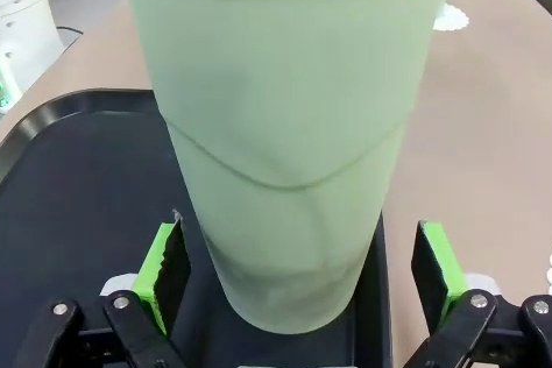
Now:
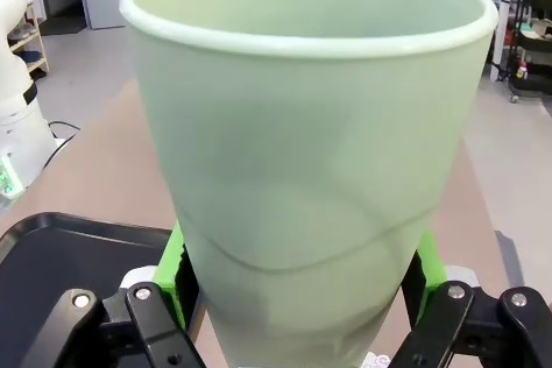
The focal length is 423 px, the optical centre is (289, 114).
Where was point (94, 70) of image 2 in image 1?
[76, 11]
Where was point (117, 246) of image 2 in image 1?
hidden
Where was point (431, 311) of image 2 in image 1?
on the gripper
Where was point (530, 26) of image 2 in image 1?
out of view
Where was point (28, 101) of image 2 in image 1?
out of view
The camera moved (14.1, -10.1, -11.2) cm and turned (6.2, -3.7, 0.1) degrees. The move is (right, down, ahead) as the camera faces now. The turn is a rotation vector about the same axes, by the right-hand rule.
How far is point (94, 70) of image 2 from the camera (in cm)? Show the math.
Match in image 1: (76, 11)
Lens distortion: too large to triangulate
Depth ≈ 311.5 cm
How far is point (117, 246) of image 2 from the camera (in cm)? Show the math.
Match in image 1: hidden, so can't triangulate
Depth ≈ 41.5 cm
